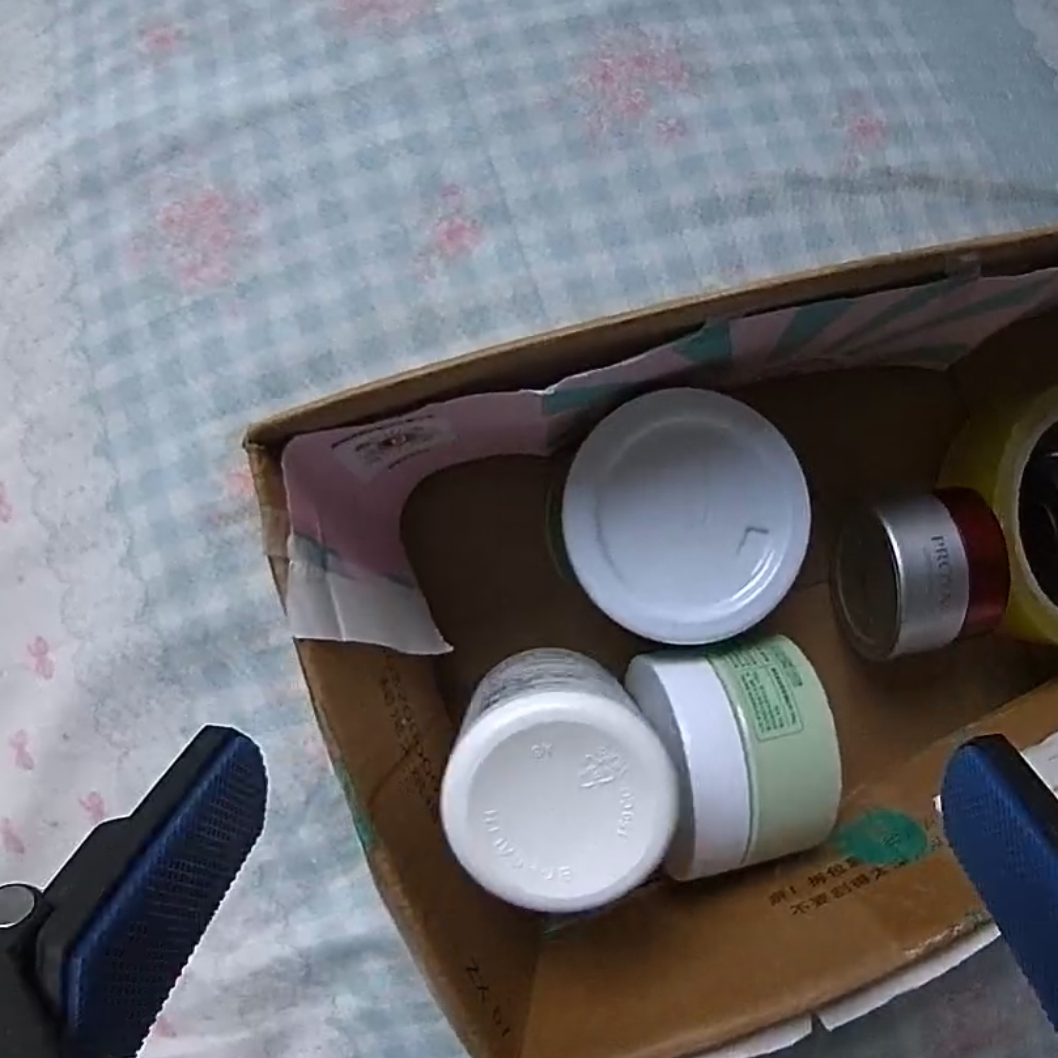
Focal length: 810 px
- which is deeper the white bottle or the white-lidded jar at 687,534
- The white-lidded jar.
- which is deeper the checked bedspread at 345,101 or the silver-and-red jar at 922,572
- The checked bedspread.
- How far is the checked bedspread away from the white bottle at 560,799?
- Roughly 10 in.
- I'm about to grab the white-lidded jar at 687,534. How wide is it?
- Roughly 3 in.
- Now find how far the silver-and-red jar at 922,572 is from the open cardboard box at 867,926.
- Roughly 4 in.
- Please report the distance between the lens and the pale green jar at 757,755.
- Roughly 8 in.
